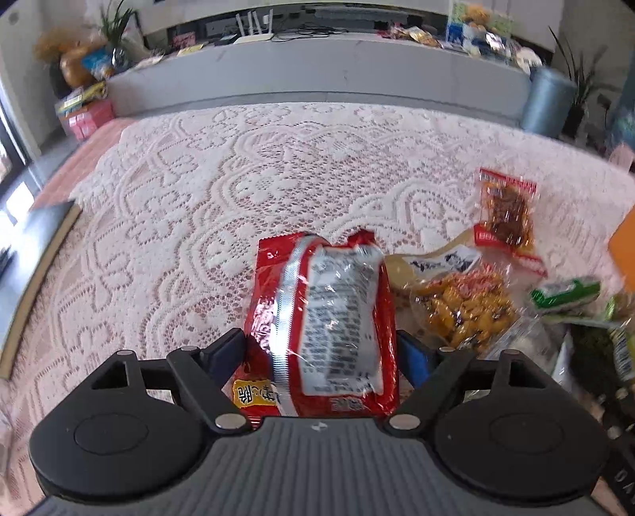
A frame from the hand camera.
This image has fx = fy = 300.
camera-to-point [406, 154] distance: 28 centimetres.
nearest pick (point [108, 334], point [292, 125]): Point [108, 334].
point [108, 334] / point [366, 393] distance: 18 centimetres.
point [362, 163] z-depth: 27 centimetres.
